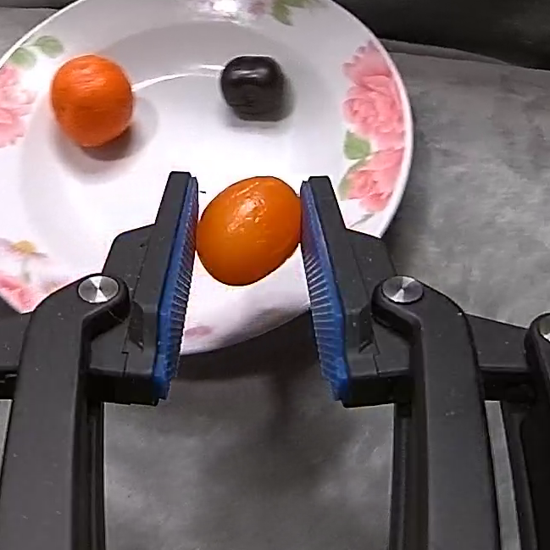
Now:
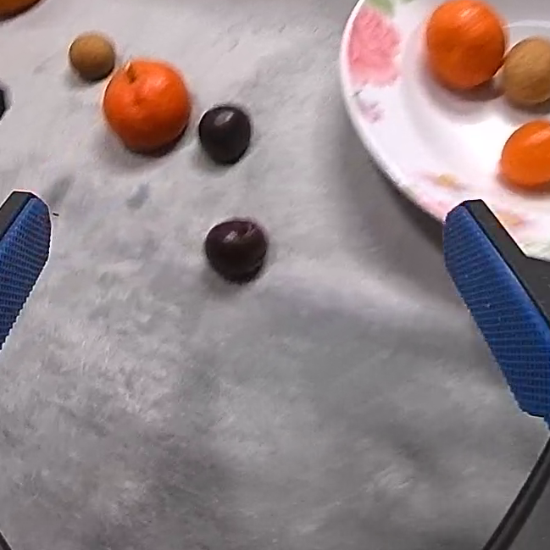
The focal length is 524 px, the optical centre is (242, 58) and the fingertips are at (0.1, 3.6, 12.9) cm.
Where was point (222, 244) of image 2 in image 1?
out of view
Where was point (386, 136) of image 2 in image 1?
out of view
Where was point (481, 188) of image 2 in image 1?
[67, 255]
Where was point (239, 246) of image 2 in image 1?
out of view
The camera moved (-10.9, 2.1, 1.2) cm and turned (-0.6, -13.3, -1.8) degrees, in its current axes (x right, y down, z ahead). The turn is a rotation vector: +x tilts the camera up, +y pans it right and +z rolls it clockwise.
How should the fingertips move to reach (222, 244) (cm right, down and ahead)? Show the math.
Match in image 1: out of view, so can't triangulate
Depth by eye: about 17.4 cm
Right of the camera: about -0.7 cm
Down from the camera: about 6.5 cm
From the fingertips = (right, down, depth) - fingertips = (-0.7, 6.5, 17.4) - (0.1, 3.6, 12.9) = (-0.8, 2.9, 4.5) cm
Is that point where the fingertips would close? no
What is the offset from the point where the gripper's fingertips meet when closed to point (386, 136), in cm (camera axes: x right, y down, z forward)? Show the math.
Match in image 1: out of view, so can't triangulate
Depth by eye: about 17.9 cm
Right of the camera: about 5.1 cm
Down from the camera: about 2.8 cm
From the fingertips = (right, down, depth) - fingertips = (5.1, 2.8, 17.9) - (0.1, 3.6, 12.9) = (5.0, -0.8, 5.0) cm
Is that point where the fingertips would close? no
